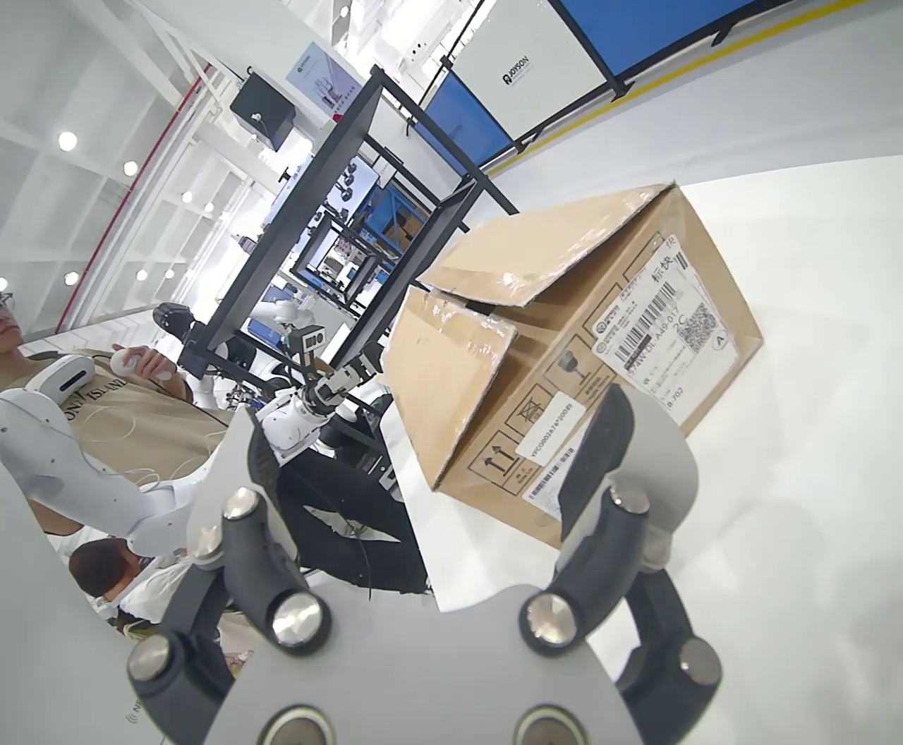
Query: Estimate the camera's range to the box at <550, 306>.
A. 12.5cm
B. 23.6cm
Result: B
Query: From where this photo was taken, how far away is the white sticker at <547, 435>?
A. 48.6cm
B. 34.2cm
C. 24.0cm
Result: C
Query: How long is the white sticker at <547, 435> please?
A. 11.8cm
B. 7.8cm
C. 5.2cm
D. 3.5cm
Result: C
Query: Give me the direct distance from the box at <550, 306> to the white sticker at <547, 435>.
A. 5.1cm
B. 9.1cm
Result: B
